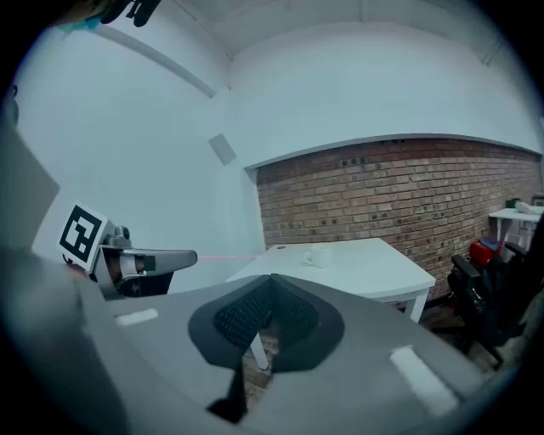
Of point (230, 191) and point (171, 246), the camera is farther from point (230, 191).
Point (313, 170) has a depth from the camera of 36.6 inches.
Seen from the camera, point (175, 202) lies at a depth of 24.6 inches.
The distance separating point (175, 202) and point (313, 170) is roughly 37.5 inches.
